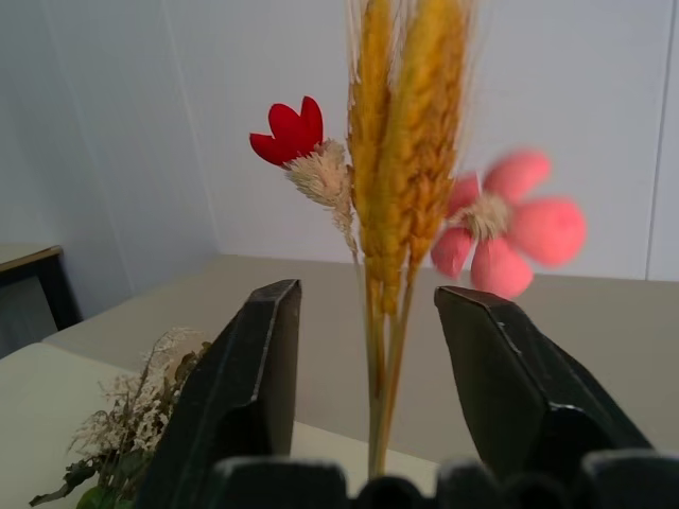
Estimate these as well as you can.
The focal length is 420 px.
- depth reading for pixel (115, 418): 334 millimetres
- pixel (174, 66) z-depth: 847 millimetres
- distance camera to pixel (358, 148): 107 millimetres
- estimated depth of pixel (395, 215): 106 millimetres
- pixel (187, 55) → pixel (571, 456) length: 932 millimetres
- which nearer pixel (571, 456) vs pixel (225, 243): pixel (571, 456)
- distance camera to pixel (187, 55): 826 millimetres
